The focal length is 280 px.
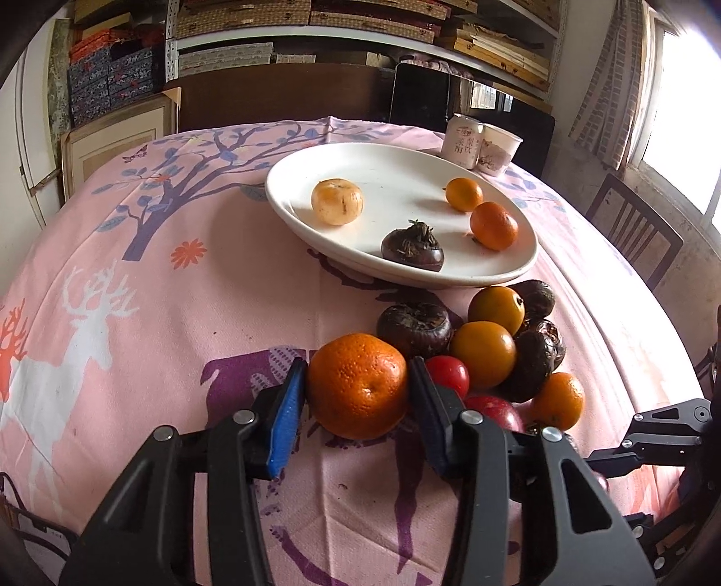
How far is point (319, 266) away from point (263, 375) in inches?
3.52

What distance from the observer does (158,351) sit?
0.131m

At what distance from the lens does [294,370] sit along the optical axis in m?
0.106

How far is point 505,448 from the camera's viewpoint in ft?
0.197

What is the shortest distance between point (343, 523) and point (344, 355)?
0.077 metres

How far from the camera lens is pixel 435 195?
29.6 centimetres

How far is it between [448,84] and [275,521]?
1313 millimetres

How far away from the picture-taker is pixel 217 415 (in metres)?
0.116

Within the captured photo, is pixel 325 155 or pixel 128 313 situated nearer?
pixel 128 313

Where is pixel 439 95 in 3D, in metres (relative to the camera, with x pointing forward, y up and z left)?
(0.891, 0.832, -0.341)

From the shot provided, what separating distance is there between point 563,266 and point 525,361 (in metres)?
0.201

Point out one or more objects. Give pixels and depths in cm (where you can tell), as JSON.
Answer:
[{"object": "chair", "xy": [631, 229]}, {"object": "pale yellow fruit", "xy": [337, 200], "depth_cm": 19.6}, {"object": "large orange", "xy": [358, 387], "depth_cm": 9.9}, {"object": "water chestnut", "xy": [411, 249]}, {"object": "white plate", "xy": [405, 280], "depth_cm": 16.0}, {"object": "paper cup", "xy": [498, 150], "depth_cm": 37.3}]

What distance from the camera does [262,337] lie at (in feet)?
0.495

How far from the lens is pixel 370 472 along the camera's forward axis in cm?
10.9

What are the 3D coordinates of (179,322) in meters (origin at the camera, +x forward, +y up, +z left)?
(0.147, -0.016, 0.111)

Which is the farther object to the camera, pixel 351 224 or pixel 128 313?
pixel 351 224

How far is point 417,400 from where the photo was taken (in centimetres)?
9.9
